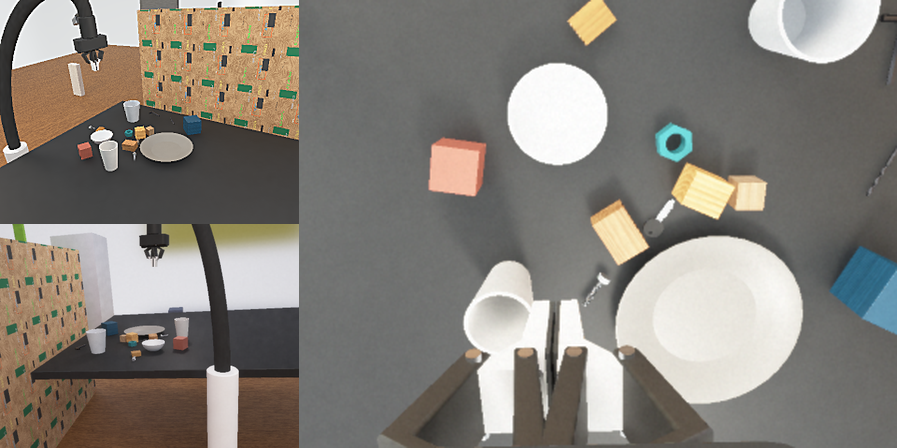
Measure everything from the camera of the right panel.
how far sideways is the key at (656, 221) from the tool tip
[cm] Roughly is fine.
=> 9 centimeters right
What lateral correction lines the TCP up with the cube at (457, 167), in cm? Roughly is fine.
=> 10 centimeters left
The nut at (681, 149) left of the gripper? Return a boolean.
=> false
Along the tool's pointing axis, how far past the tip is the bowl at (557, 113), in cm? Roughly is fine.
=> 32 centimeters
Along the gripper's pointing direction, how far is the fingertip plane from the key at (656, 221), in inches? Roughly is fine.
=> 13 inches
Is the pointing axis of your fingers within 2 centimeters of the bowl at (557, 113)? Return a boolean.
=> false
